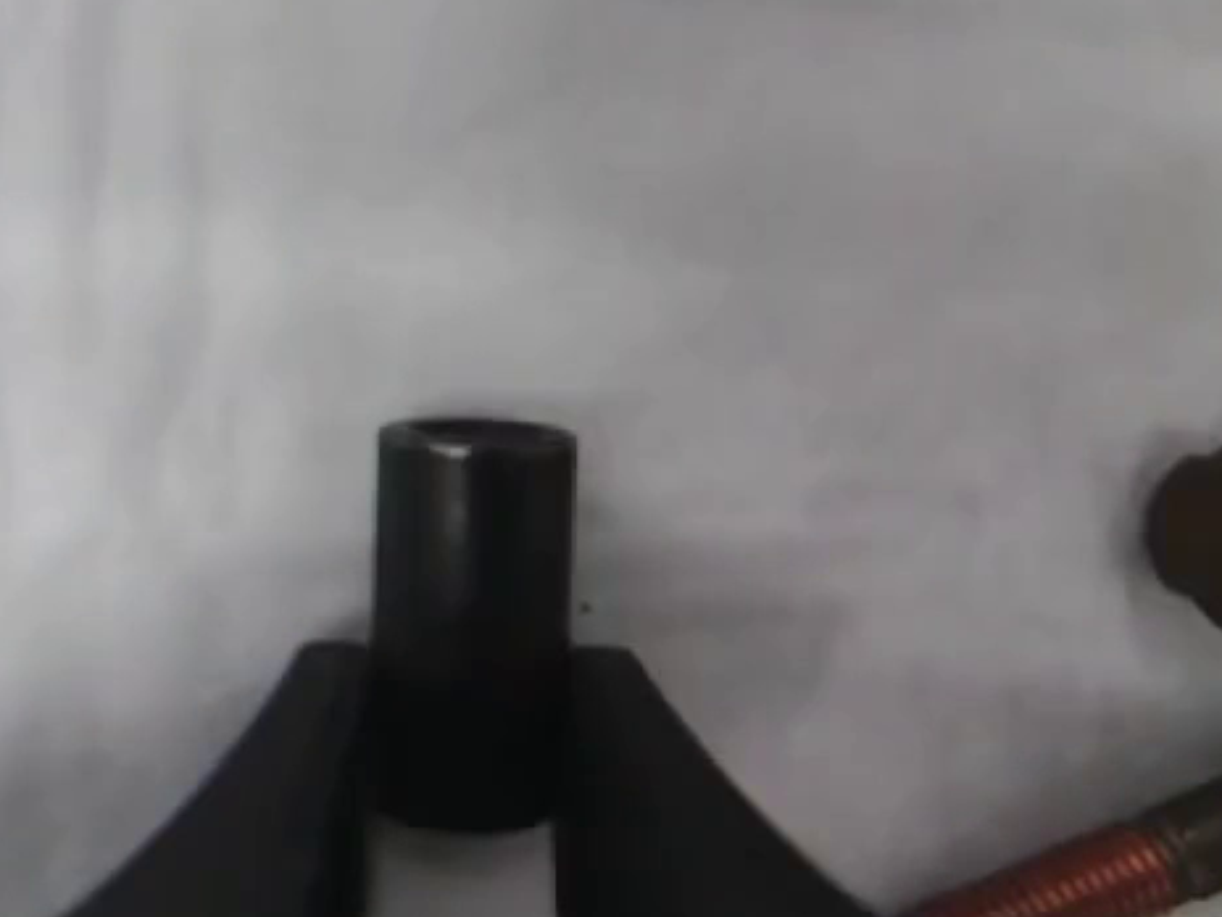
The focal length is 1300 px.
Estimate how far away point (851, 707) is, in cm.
13.3
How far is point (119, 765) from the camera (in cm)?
12.4
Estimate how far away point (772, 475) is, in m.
0.13
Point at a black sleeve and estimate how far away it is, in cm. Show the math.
Pixel: (478, 581)
Edge pixels: (373, 622), (570, 629)
Span in the image = √((570 − 373)² + (629 − 622)²) = 197 px
True span ≈ 1.8 cm
Depth = focal length × true span ÷ span in the image = 1300 × 1.8 ÷ 197 = 11.9 cm
